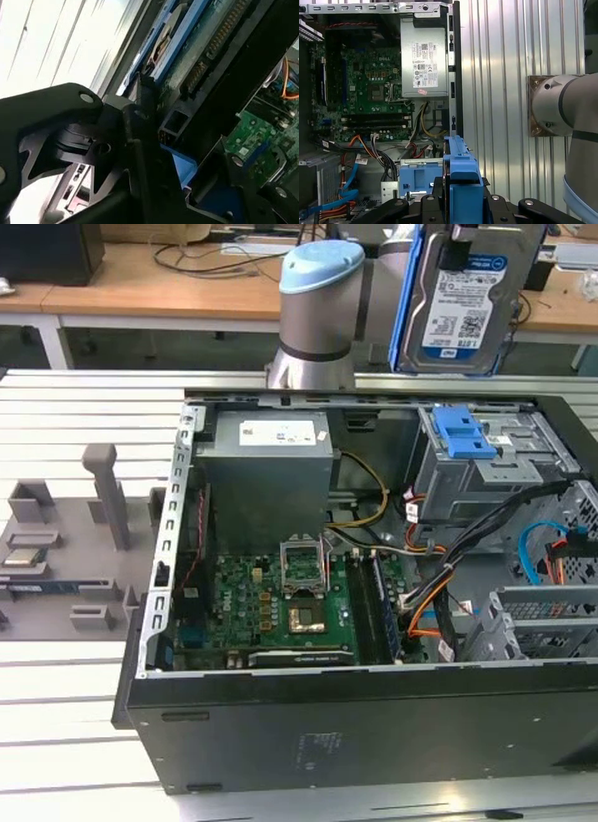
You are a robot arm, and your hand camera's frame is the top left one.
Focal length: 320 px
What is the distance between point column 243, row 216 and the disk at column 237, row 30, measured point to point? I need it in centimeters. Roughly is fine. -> 6 centimeters
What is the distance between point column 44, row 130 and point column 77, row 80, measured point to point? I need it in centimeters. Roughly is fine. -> 42 centimeters
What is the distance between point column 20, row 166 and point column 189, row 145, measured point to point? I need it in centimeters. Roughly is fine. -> 7 centimeters
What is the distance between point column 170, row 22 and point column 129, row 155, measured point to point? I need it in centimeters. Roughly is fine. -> 11 centimeters
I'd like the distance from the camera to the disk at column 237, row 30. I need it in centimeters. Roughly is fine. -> 11 centimeters
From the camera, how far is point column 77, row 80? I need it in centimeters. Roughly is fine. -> 50 centimeters
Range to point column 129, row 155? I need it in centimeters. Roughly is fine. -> 9 centimeters
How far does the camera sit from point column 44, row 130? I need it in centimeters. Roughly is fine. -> 9 centimeters
